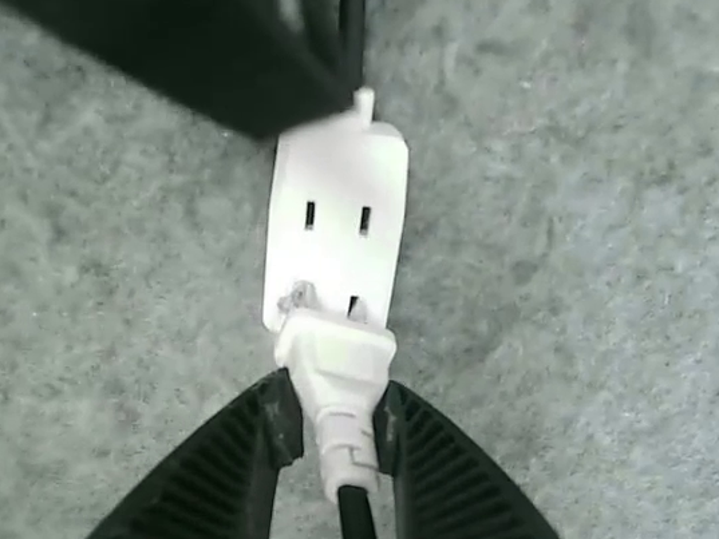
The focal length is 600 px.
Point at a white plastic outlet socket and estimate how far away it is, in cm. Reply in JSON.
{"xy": [342, 166], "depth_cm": 12.7}
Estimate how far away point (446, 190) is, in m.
0.15
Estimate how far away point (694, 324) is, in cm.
17.8
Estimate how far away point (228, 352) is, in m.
0.17
